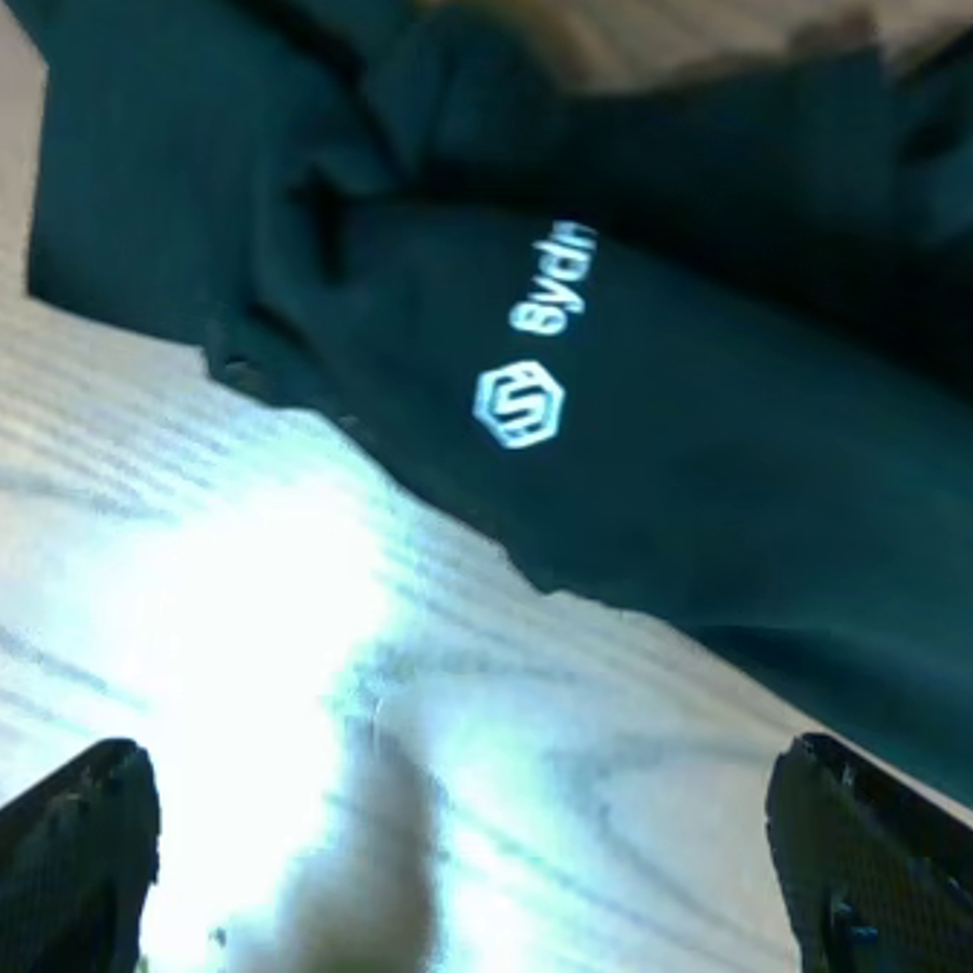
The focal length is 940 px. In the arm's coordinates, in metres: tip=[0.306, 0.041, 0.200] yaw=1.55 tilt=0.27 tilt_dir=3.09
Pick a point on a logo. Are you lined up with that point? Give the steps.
Logo: at (514, 395)
Where the gripper would land: (459, 456)
Offset right in the picture ≈ 0.015 m
Offset up in the picture ≈ 0.018 m
Picture right, in the arm's axes = (cos(yaw), sin(yaw)) = (cos(1.55), sin(1.55)) = (0.021, 1.000)
Picture up, in the arm's axes = (-sin(yaw), cos(yaw)) = (-1.000, 0.021)
Move = offset right · picture right + offset up · picture up = 0.015 · (0.021, 1.000) + 0.018 · (-1.000, 0.021) = (-0.018, 0.015) m
Goal = tip + move = (0.306, 0.041) + (-0.018, 0.015) = (0.288, 0.056) m
Length of the move = √((-0.018)² + 0.015²) = 0.023 m
Lined up (within 0.02 m)? 0.023 ≥ 0.02, so no
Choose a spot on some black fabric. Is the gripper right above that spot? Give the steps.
Black fabric: at (340, 204)
Where the gripper would land: (459, 456)
Offset right in the picture ≈ -0.034 m
Offset up in the picture ≈ 0.070 m
Picture right, in the arm's axes = (cos(yaw), sin(yaw)) = (cos(1.55), sin(1.55)) = (0.021, 1.000)
Picture up, in the arm's axes = (-sin(yaw), cos(yaw)) = (-1.000, 0.021)
Move = offset right · picture right + offset up · picture up = -0.034 · (0.021, 1.000) + 0.070 · (-1.000, 0.021) = (-0.071, -0.033) m
Goal = tip + move = (0.306, 0.041) + (-0.071, -0.033) = (0.235, 0.008) m
Length of the move = √((-0.071)² + (-0.033)²) = 0.078 m
Lined up (within 0.02 m)? 0.078 ≥ 0.02, so no
